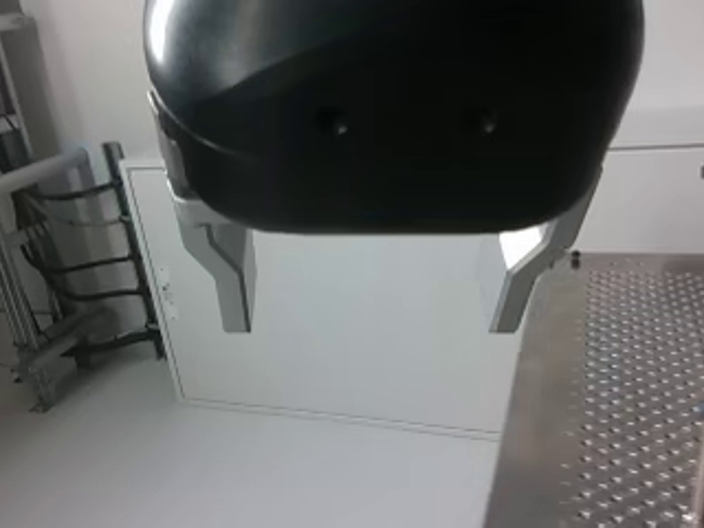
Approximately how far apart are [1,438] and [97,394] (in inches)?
10.89

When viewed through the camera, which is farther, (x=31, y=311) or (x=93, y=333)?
(x=93, y=333)

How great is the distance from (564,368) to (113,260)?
1.653 meters

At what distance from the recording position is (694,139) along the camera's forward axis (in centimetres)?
122.1

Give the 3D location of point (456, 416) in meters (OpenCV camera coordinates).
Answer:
(0.248, 0.364, 1.592)

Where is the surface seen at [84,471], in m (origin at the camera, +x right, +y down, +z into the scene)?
(-0.659, 0.513, 1.610)

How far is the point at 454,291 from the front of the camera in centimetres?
146.2

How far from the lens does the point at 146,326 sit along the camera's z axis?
2.069 m

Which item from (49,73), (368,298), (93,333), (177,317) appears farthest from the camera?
(93,333)

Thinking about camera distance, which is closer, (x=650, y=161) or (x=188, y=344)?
(x=650, y=161)

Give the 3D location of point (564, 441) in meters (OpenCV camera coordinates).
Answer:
(0.165, 0.138, 0.527)

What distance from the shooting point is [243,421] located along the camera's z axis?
1733 millimetres

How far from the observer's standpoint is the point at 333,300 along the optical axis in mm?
1564

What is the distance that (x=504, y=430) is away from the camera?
1.796 ft

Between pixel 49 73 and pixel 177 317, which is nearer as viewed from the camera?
pixel 177 317

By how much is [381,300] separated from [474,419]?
362 mm

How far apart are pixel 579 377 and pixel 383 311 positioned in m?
0.933

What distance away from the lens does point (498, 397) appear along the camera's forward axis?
1.539 m

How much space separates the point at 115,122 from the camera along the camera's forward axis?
186.4 centimetres

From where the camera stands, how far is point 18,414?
189.1 centimetres

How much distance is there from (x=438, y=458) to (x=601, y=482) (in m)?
1.101

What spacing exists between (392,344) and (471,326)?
192 mm

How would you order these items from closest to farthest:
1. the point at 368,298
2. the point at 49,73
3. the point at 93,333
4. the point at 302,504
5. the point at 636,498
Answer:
the point at 636,498 < the point at 302,504 < the point at 368,298 < the point at 49,73 < the point at 93,333
